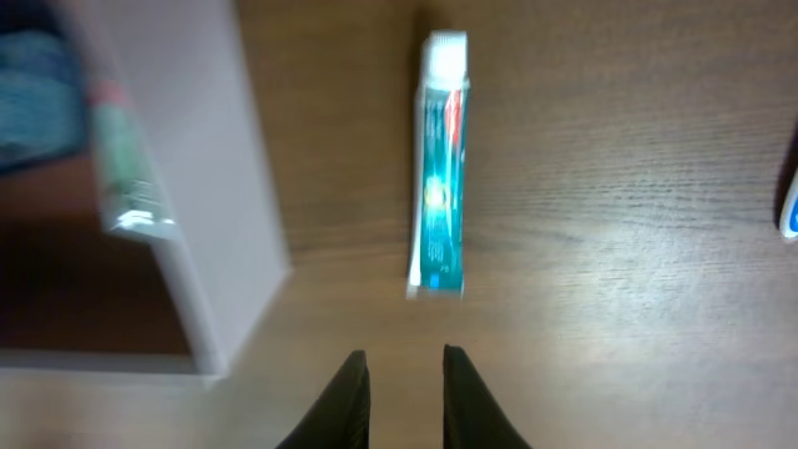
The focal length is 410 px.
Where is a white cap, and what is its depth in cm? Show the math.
Location: (447, 43)
Opposite edges: (445, 30), (445, 82)
Span in the image = 82 - 30 = 52 px
Real span: about 2.5 cm
Depth = focal length * real span / span in the image = 410 * 2.5 / 52 = 19.7 cm
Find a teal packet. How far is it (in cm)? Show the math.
Location: (437, 251)
Opposite edges: (435, 291), (442, 31)
Span in the image = sqrt((442 - 435)^2 + (291 - 31)^2) = 260 px
Real span: about 15.3 cm
Depth = focal length * real span / span in the image = 410 * 15.3 / 260 = 24.1 cm
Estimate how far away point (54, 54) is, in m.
0.190
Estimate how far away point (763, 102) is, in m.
0.196
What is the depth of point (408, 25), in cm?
20.0
